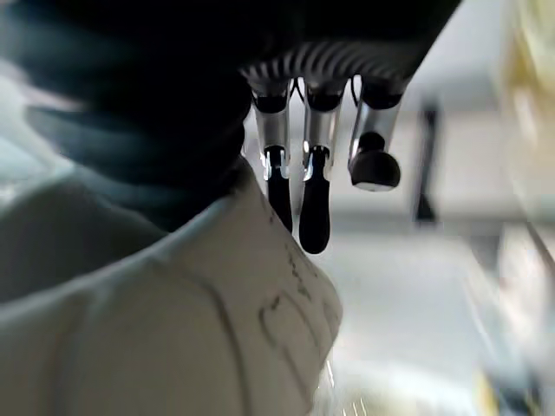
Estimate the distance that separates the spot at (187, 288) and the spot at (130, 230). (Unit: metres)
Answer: 0.026 m
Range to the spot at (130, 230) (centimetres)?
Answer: 7.1 cm
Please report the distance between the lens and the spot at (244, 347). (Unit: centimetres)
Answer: 6.4 cm
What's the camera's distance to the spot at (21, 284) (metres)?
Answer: 0.076 m
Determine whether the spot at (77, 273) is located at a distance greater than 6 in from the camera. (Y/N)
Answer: N
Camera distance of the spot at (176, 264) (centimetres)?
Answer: 5.7 cm
